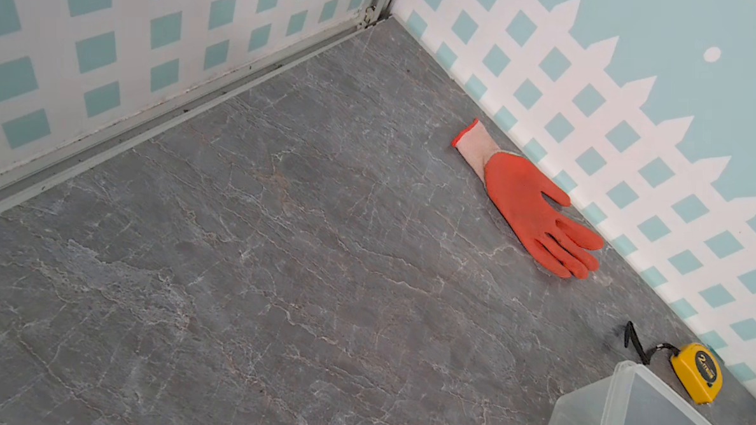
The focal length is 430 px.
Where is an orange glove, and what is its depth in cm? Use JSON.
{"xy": [558, 242], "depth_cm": 51.6}
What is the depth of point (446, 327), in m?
0.409
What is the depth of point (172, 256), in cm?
32.6
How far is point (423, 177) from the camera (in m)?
0.480
